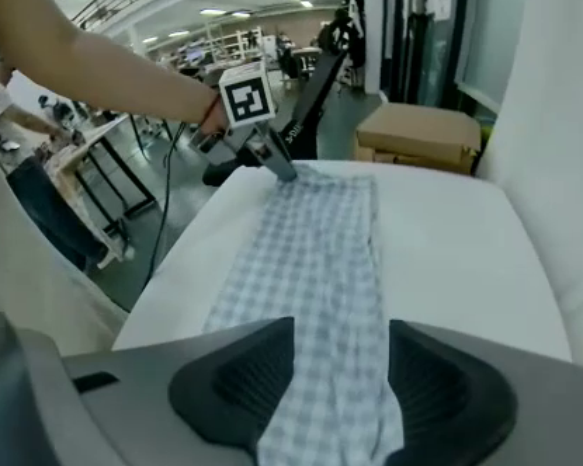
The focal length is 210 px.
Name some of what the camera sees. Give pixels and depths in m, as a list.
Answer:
- checked fabric (312, 243): 0.306 m

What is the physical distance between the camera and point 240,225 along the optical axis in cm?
35.7

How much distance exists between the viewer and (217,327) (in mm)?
249

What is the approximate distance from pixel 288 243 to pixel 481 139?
20.10 inches

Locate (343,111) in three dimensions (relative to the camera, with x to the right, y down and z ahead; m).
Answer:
(0.678, -1.735, 2.671)

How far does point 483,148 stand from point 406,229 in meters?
0.38

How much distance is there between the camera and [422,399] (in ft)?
0.20

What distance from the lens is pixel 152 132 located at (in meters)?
3.31

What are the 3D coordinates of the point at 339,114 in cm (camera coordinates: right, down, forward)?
(60.3, -164.4, 261.5)

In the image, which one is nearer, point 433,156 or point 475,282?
point 475,282

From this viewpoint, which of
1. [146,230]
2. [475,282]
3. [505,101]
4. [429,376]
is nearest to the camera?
[429,376]

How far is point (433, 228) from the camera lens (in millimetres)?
281

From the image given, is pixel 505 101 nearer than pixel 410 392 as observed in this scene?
No

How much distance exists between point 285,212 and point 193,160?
2.46 meters

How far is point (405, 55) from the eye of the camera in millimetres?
1456

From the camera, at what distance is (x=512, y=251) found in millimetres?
218

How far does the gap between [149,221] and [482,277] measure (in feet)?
7.18

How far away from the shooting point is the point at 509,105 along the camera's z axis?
0.773 ft
